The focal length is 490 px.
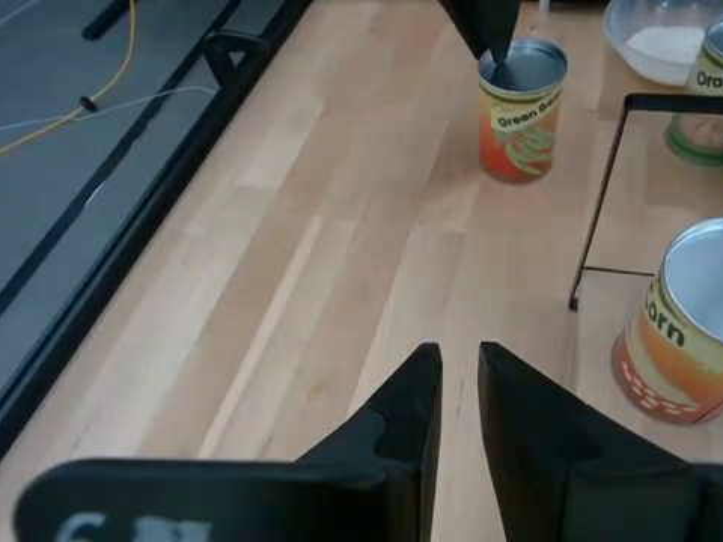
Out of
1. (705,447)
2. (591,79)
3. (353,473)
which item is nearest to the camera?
(353,473)

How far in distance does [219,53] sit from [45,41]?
2.679m

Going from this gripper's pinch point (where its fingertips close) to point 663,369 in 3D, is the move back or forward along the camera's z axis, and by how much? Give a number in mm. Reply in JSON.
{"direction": "forward", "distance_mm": 111}

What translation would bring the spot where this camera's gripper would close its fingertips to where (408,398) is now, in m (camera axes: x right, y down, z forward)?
(-0.014, 0.000, -0.032)

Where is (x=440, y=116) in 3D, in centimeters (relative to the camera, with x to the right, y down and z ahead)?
(8.1, -15.8, 49.3)

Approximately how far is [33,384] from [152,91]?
84.56 inches

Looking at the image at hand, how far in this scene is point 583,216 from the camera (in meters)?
0.391

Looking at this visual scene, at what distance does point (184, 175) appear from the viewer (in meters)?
0.507

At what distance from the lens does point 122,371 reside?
0.401 m

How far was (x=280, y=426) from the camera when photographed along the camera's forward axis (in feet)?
1.139

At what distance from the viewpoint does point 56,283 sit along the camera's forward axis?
1.706 metres

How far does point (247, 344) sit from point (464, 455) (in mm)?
186

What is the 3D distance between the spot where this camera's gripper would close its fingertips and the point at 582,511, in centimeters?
5.6

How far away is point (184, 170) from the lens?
508 millimetres

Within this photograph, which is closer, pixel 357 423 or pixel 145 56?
pixel 357 423

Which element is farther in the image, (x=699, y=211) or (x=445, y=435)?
(x=699, y=211)

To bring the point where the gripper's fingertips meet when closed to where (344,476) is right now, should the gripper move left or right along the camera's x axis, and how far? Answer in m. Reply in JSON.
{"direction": "left", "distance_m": 0.023}

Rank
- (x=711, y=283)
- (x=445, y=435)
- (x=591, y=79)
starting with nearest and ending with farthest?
(x=711, y=283)
(x=445, y=435)
(x=591, y=79)

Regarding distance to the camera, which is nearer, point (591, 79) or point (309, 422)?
point (309, 422)

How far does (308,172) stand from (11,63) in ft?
9.362

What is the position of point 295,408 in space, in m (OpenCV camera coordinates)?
(-0.046, 0.098, 0.352)

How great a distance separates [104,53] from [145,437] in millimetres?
2670

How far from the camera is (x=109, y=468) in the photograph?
0.122ft

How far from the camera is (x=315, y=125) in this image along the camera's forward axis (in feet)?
1.718

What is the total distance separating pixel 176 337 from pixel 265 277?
0.277ft

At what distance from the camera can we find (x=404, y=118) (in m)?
0.504

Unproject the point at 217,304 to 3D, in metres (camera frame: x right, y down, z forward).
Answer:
(-0.118, 0.028, 0.419)
